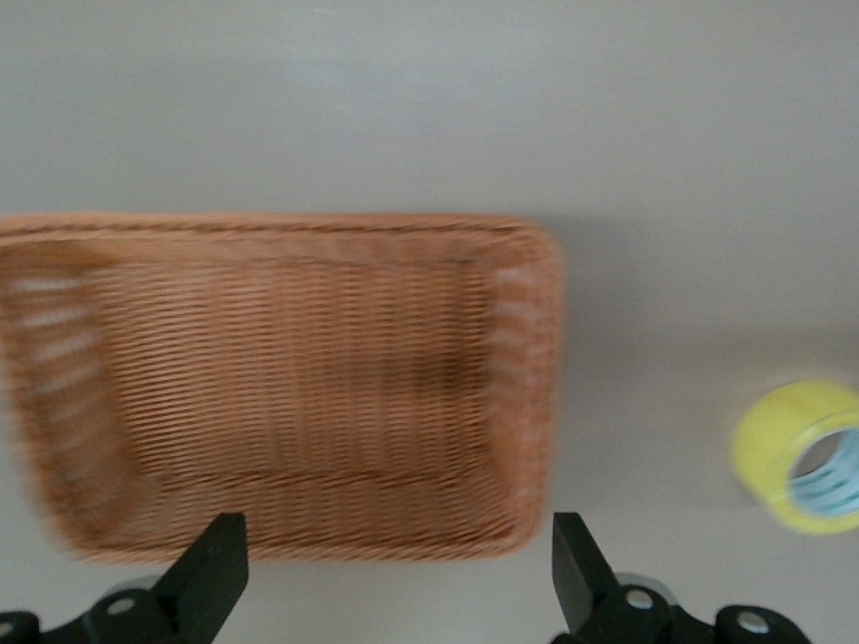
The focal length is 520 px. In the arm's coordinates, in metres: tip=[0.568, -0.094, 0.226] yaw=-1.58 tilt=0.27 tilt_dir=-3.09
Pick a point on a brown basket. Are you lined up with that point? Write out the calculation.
Brown basket: pixel (336, 379)
Spot straight below the gripper: (413, 305)
Offset right in the image ≈ -0.059 m
Offset up in the image ≈ -0.057 m
Image right, in the arm's axes = (cos(yaw), sin(yaw)) = (cos(-1.58), sin(-1.58)) = (-0.009, -1.000)
Image up, in the arm's axes = (-sin(yaw), cos(yaw)) = (1.000, -0.009)
Move = offset right × image right + offset up × image up = -0.059 × (-0.009, -1.000) + (-0.057) × (1.000, -0.009) = (-0.056, 0.060) m
Goal = tip + move = (0.568, -0.094) + (-0.056, 0.060) = (0.512, -0.034) m
Length of the move = √((-0.056)² + 0.060²) = 0.082 m
Lined up (within 0.02 m)? 0.082 ≥ 0.02, so no
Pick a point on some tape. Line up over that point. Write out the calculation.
Tape: pixel (803, 416)
Spot straight below the gripper: (413, 305)
Offset right in the image ≈ 0.283 m
Offset up in the image ≈ -0.081 m
Image right, in the arm's axes = (cos(yaw), sin(yaw)) = (cos(-1.58), sin(-1.58)) = (-0.009, -1.000)
Image up, in the arm's axes = (-sin(yaw), cos(yaw)) = (1.000, -0.009)
Move = offset right × image right + offset up × image up = 0.283 × (-0.009, -1.000) + (-0.081) × (1.000, -0.009) = (-0.084, -0.282) m
Goal = tip + move = (0.568, -0.094) + (-0.084, -0.282) = (0.484, -0.376) m
Length of the move = √((-0.084)² + (-0.282)²) = 0.294 m
Lined up already (within 0.02 m)? 0.294 ≥ 0.02, so no
